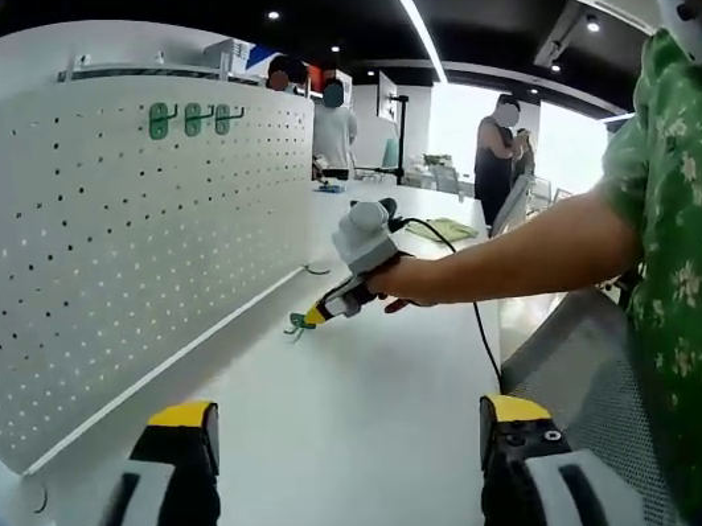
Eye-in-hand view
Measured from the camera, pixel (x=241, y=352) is 14.4 inches away.
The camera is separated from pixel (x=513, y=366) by 13.3 inches.
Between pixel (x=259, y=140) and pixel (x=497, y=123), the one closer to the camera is pixel (x=259, y=140).
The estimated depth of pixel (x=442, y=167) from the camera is 120.4 inches.
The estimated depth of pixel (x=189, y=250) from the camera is 13.0 inches.
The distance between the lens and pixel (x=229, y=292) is 16.6 inches.
